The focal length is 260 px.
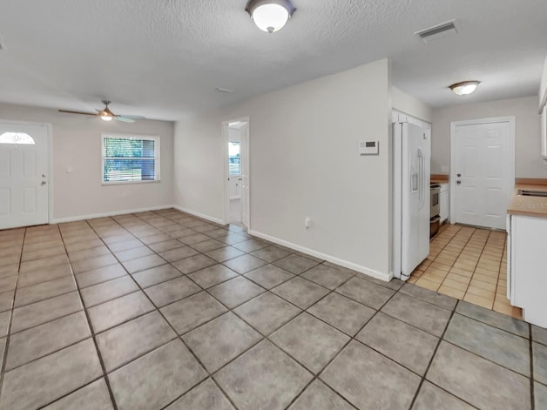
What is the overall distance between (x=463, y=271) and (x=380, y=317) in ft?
5.51

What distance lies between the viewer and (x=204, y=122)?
572cm

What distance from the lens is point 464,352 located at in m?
1.83

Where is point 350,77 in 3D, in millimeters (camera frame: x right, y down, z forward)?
(892, -1483, 3009)

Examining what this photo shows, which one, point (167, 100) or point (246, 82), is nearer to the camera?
point (246, 82)

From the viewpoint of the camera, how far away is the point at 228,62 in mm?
2871

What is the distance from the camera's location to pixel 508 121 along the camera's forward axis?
4571 mm

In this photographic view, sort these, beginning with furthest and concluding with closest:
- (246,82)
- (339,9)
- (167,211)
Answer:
1. (167,211)
2. (246,82)
3. (339,9)

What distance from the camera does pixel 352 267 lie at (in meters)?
3.19

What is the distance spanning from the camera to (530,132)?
438 cm

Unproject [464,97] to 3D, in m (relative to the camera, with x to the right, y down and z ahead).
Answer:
(3.22, -1.82, 4.39)

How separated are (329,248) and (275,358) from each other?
189cm

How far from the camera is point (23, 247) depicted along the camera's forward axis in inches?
156

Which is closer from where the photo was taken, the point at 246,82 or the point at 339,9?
the point at 339,9

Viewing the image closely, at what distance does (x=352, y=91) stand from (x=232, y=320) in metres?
2.74

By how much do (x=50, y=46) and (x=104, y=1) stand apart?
1155mm

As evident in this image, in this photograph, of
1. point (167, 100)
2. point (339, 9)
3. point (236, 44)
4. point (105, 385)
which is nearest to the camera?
point (105, 385)

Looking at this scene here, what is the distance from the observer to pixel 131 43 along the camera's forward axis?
2.43 m

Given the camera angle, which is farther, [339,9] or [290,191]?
[290,191]

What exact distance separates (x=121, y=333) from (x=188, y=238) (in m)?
2.53

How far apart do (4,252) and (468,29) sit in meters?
6.12

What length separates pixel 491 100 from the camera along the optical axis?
183 inches

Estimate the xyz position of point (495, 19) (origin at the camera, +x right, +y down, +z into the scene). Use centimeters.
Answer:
(174, -146, 205)
